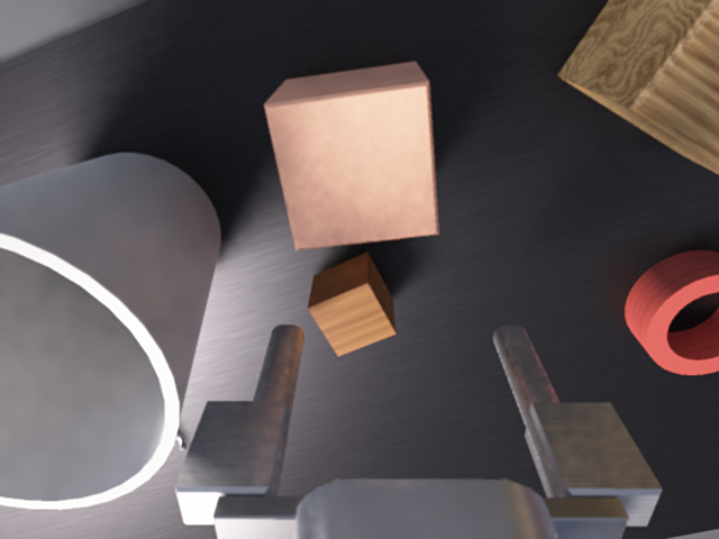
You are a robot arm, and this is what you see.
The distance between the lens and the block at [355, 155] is 14.0 cm.
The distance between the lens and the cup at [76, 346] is 18.0 cm.
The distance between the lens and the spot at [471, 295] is 21.2 cm.
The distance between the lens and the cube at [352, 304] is 18.6 cm.
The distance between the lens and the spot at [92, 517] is 28.5 cm.
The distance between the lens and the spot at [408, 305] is 21.5 cm.
